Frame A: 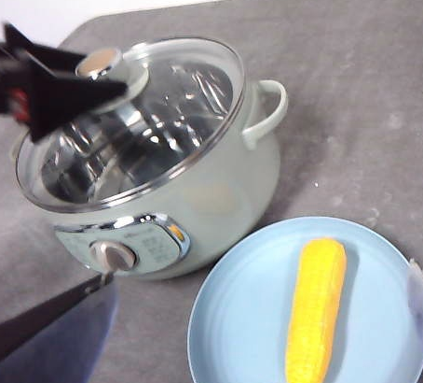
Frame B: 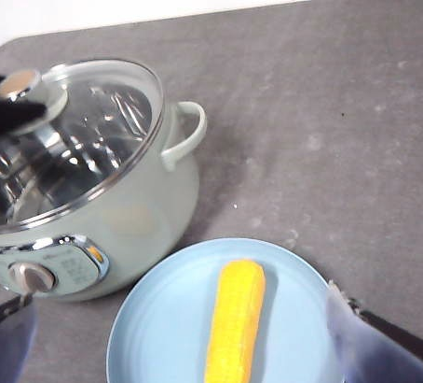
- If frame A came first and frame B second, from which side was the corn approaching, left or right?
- Right.
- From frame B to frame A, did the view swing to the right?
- No.
